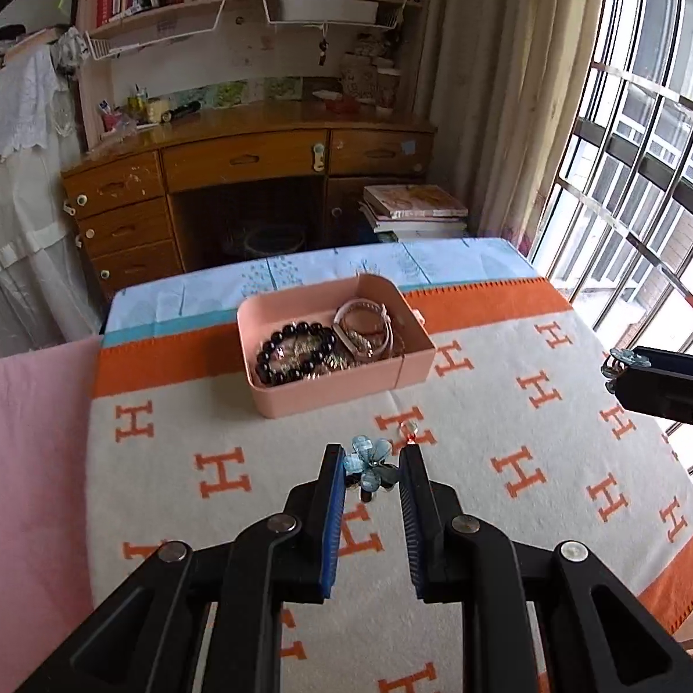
Q: Distance of the pink box from the lens?
A: 0.673 m B: 0.388 m C: 1.168 m D: 0.224 m
A: B
Q: the pink box broader than 0.4 m
A: No B: Yes
A: A
